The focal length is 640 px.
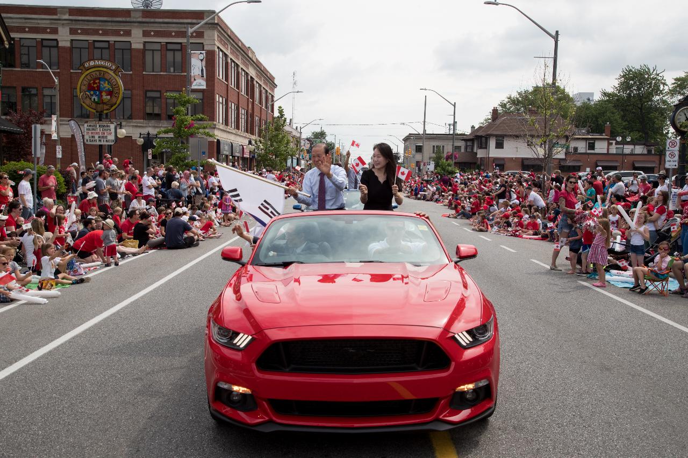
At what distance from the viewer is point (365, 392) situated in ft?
11.7

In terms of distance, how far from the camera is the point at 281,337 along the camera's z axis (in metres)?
3.66

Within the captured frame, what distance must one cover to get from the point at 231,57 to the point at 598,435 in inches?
2327

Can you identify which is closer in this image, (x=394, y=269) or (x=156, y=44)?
(x=394, y=269)

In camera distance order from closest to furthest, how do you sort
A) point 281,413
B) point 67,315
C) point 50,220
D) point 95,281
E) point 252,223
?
point 281,413 → point 67,315 → point 95,281 → point 50,220 → point 252,223

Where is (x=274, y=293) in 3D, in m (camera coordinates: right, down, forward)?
(-0.45, 0.42, 4.20)

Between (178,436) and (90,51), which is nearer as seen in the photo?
(178,436)

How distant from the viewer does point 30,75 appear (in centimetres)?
5262

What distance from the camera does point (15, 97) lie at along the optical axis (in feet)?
173

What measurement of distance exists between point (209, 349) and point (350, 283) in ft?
3.35

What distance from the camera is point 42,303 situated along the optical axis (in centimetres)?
921

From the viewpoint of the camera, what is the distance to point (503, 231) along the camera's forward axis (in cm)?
2228

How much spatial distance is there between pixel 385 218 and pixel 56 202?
17625 millimetres

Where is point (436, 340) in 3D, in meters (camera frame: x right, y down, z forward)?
(0.53, 0.64, 3.68)

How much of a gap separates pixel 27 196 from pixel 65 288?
616 cm

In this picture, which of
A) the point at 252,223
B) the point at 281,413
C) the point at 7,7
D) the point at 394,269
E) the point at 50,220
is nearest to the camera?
the point at 281,413

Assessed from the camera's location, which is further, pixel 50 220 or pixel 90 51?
pixel 90 51

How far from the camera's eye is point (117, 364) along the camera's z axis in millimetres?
5793

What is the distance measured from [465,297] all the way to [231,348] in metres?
1.55

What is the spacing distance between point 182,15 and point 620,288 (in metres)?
48.7

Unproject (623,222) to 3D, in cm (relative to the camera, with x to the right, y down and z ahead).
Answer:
(682, -16, 1567)

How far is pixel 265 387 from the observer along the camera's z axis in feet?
11.9

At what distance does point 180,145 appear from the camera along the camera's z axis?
30281 millimetres
